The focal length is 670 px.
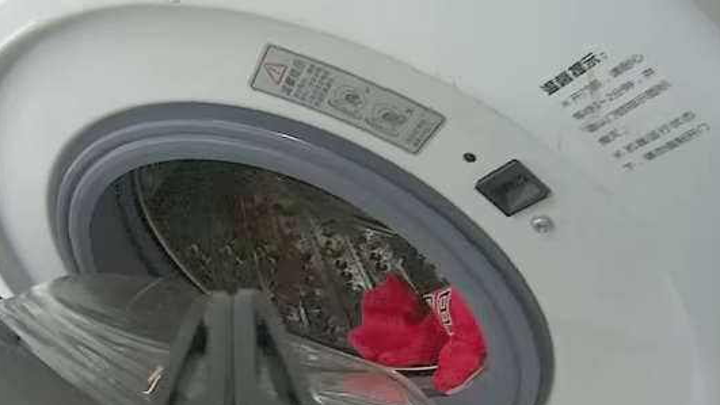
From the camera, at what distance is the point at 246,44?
0.28 m

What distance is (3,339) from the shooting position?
0.20 m

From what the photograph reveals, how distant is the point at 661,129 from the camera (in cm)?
23.6

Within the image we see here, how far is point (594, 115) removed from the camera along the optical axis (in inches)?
9.41

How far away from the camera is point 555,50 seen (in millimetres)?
227

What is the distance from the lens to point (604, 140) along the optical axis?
245 mm

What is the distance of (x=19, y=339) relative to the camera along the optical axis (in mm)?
208

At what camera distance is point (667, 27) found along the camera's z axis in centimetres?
21.1

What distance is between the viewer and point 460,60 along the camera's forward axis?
0.787 ft
